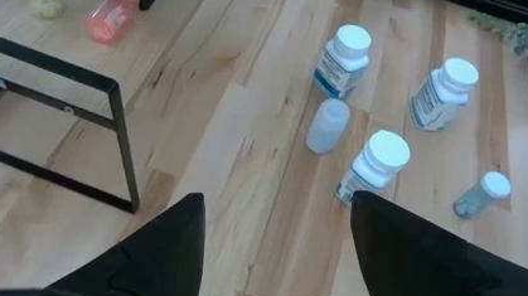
wrist frame vert delta from the tool axis to the orange-bodied bottle seen at (109, 20) (m)	0.035 up
the small white-capped bottle seen at (440, 100) distance from viewpoint (m)	0.463
the orange-bodied bottle seen at (109, 20) lateral offset from the gripper axis (m)	0.112 left
the orange-bodied bottle seen at (109, 20) approach depth from the fingertips (m)	0.227
the small white-capped bottle seen at (440, 100) left or right of hand	right
